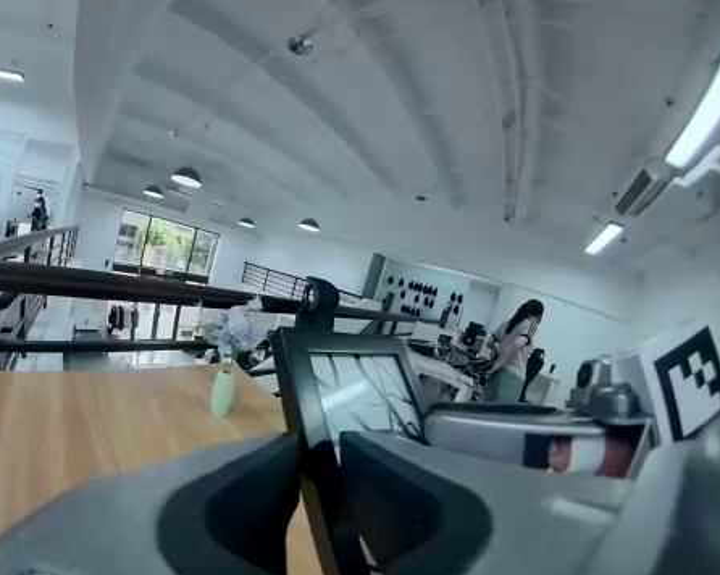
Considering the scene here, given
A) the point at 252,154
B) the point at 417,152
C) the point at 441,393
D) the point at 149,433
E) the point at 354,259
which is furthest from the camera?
the point at 354,259

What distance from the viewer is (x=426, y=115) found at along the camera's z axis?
3104 millimetres

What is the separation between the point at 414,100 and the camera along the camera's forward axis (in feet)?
9.32

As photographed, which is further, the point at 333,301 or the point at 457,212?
the point at 457,212

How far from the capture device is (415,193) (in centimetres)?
579.0

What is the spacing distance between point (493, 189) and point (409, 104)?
96.34 inches

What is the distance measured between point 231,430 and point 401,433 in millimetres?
546

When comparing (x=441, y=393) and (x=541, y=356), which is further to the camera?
(x=441, y=393)

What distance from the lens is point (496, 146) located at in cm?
316.6

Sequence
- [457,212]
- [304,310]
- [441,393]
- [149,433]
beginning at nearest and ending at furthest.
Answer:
1. [149,433]
2. [304,310]
3. [441,393]
4. [457,212]

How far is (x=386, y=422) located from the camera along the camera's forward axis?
132mm

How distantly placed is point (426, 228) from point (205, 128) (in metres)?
5.15

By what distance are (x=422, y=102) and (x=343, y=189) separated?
3.68 m

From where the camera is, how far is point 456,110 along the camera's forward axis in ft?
9.23

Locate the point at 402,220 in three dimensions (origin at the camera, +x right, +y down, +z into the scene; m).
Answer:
(1.068, -1.657, 6.065)

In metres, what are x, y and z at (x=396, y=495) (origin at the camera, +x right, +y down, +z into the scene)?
(0.014, 0.064, 0.061)

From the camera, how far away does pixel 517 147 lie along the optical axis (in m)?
2.68

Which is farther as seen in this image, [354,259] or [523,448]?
[354,259]

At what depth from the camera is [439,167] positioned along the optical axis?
4132mm

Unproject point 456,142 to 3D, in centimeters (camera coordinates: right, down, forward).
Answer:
(150.2, -220.9, 348.5)

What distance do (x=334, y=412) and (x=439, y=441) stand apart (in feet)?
0.24

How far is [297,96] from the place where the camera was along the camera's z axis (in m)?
3.06

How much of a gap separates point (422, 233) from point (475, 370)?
4479mm
